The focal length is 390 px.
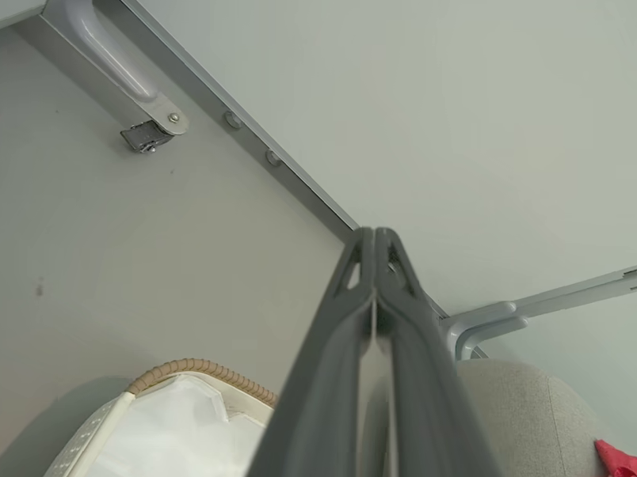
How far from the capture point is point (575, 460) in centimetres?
47.8

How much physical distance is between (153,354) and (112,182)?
229 millimetres

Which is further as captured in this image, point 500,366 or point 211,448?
point 500,366

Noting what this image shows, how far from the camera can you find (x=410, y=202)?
690mm

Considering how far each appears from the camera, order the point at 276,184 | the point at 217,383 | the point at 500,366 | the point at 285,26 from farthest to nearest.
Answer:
the point at 276,184 → the point at 500,366 → the point at 285,26 → the point at 217,383

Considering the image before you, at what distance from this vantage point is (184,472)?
0.424 meters

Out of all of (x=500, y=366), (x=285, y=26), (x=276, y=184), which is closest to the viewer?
(x=285, y=26)

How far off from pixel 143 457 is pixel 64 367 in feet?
0.415

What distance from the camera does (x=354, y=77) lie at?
1.807 ft

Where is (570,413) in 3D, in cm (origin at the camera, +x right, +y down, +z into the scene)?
(36.7, 25.7, 53.0)

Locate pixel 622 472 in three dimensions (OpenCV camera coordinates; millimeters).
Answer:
(393, 307, 459)

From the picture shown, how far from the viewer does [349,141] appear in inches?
24.82

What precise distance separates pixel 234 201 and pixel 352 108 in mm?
249

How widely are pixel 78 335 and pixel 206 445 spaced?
184mm

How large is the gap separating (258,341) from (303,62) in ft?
1.379

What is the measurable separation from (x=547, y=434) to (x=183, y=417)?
45.8 centimetres

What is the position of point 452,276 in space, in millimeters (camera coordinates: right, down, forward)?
(288, 82, 809)

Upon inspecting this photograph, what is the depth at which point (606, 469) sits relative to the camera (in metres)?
0.494

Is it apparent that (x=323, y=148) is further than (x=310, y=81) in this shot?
Yes

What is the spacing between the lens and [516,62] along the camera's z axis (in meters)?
0.477

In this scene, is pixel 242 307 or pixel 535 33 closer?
pixel 535 33

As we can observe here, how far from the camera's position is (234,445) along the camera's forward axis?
1.481 feet

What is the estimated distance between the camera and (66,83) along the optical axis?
53.0 cm
